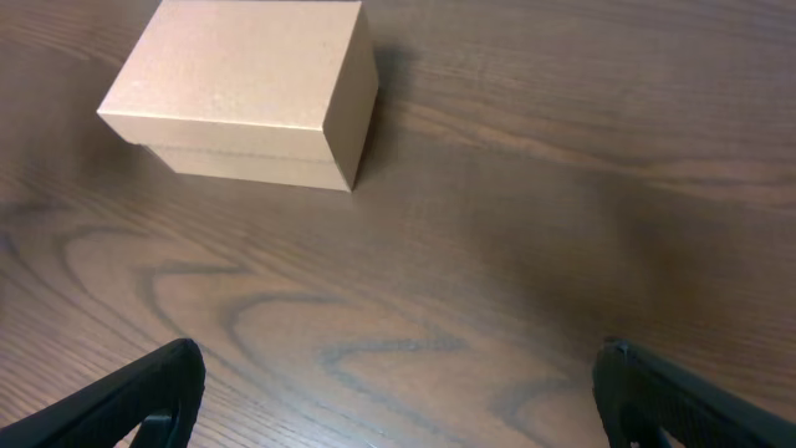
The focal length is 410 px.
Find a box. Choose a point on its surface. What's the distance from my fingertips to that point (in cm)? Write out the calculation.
Where the fingertips would meet: at (393, 370), depth ≈ 9.5 cm
Box: at (241, 93), depth ≈ 30.7 cm
Ahead = object depth - fingertip depth = 30.7 - 9.5 = 21.2 cm
Right of the fingertips ≈ -11.6 cm
Down from the fingertips ≈ -13.3 cm
Straight-line distance = √(ahead² + right² + down²) = √(21.2² + (-11.6)² + (-13.3)²) = 27.6 cm
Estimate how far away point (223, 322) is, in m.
0.344
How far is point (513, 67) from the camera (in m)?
0.415
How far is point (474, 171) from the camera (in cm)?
37.1
